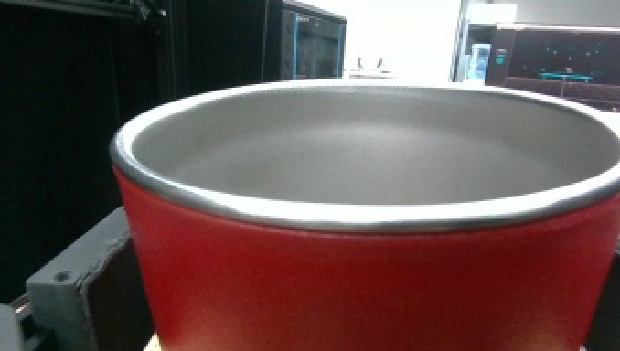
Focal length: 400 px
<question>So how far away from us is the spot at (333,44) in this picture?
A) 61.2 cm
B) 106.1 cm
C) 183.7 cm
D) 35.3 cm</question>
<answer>C</answer>
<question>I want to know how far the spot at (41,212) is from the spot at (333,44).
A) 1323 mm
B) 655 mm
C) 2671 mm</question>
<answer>A</answer>
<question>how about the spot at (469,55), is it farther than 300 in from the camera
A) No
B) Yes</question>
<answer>A</answer>
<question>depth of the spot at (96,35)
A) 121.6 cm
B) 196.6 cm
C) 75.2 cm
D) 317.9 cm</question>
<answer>A</answer>
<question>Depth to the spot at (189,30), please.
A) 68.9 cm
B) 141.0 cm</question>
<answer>B</answer>
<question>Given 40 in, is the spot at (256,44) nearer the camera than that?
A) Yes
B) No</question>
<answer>B</answer>
